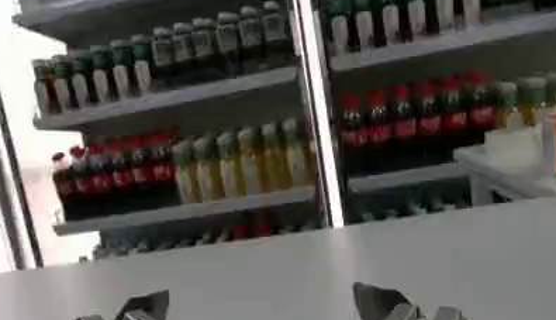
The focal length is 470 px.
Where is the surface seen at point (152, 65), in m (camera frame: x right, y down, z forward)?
(-0.403, -0.299, 1.502)

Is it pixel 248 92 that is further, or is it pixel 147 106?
pixel 248 92

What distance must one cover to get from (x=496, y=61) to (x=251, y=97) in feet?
2.809

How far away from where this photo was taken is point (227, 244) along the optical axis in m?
0.673

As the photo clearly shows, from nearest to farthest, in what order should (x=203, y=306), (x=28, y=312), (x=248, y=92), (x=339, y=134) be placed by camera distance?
(x=203, y=306) < (x=28, y=312) < (x=339, y=134) < (x=248, y=92)

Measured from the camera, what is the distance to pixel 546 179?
762 mm

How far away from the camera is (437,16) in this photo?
138.7 cm

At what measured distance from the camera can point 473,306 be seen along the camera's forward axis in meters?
0.376

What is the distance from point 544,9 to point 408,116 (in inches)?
18.85

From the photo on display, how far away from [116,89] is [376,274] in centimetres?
127.4

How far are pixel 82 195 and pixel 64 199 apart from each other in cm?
7.3

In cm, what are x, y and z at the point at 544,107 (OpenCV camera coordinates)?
(73.3, -14.1, 133.7)

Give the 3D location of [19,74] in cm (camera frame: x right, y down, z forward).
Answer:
(-121.6, -40.2, 215.2)

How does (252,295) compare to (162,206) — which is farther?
(162,206)

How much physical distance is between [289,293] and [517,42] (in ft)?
4.976

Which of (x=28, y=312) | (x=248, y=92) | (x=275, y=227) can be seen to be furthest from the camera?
(x=248, y=92)

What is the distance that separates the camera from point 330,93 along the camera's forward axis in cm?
128.3

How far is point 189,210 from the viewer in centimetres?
145.5

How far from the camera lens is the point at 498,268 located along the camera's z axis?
442 mm

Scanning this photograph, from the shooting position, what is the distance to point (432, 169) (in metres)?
1.345

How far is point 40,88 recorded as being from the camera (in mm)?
1534

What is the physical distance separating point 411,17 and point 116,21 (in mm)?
980
